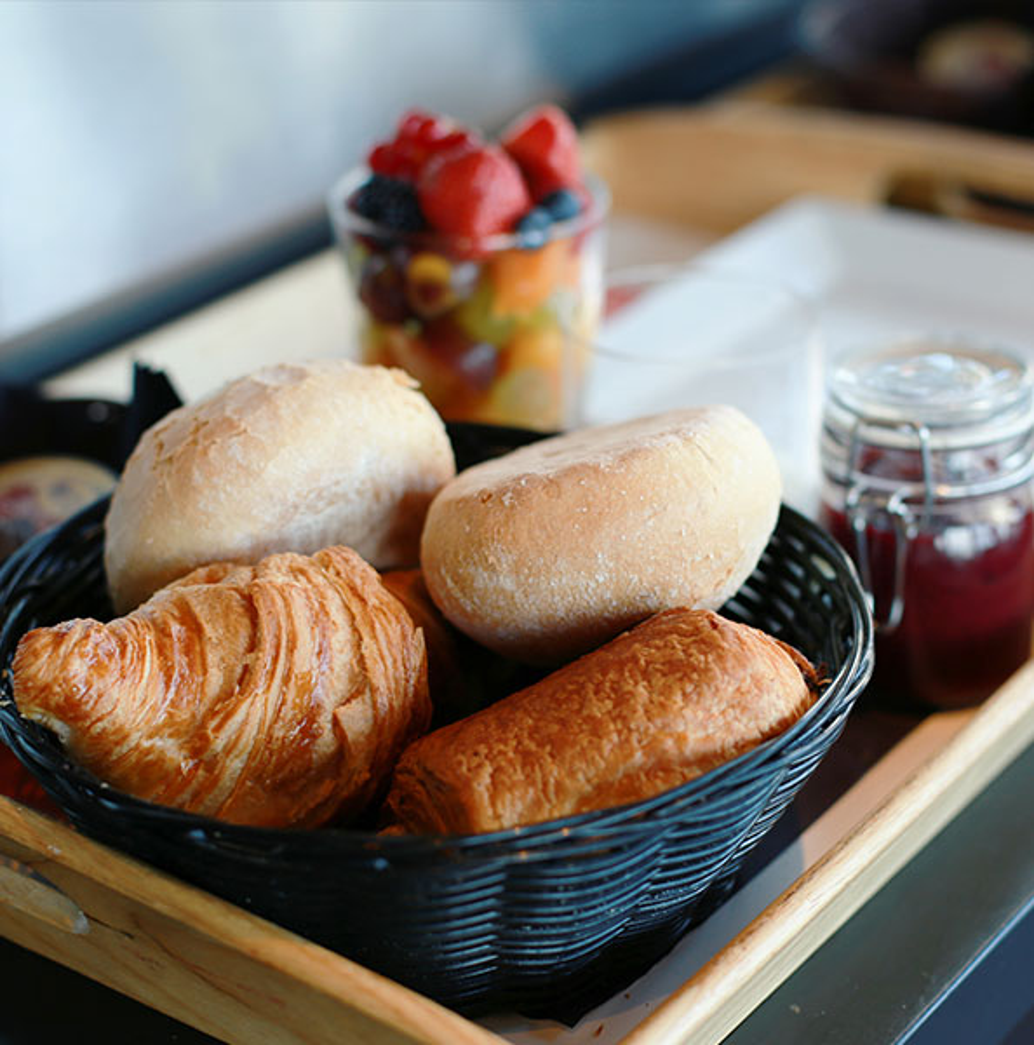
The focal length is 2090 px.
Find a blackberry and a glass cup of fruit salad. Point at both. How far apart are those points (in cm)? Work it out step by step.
Blackberry: pixel (389, 204), depth ≈ 65.2 cm
Glass cup of fruit salad: pixel (479, 262), depth ≈ 64.7 cm
Offset across the image ≈ 3.4 cm
Depth offset = 65.2 - 64.7 = 0.5 cm
Distance = √(offset across the image² + depth offset²) = √(3.4² + 0.5²) = 3.4 cm
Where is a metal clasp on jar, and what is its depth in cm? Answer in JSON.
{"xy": [892, 509], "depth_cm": 55.5}
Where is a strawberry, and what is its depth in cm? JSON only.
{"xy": [472, 192], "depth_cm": 64.0}
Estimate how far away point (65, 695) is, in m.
0.456
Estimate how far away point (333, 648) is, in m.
0.479
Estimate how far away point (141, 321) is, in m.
0.872
